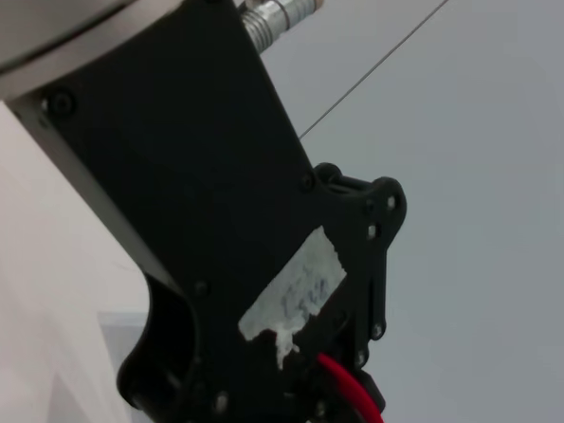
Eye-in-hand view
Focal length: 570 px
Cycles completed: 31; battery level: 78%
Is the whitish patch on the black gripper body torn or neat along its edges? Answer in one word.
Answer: Torn
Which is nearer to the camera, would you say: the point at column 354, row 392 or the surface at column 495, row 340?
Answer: point at column 354, row 392
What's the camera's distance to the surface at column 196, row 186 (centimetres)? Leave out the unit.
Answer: 11.9
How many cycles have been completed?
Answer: 31 cycles
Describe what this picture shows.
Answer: A close-up of a black robot gripper with a red cable and a metal connector, set against a plain pale background.
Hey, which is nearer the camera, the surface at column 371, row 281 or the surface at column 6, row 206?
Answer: surface at column 371, row 281
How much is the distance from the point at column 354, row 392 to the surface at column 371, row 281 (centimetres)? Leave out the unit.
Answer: 3.3
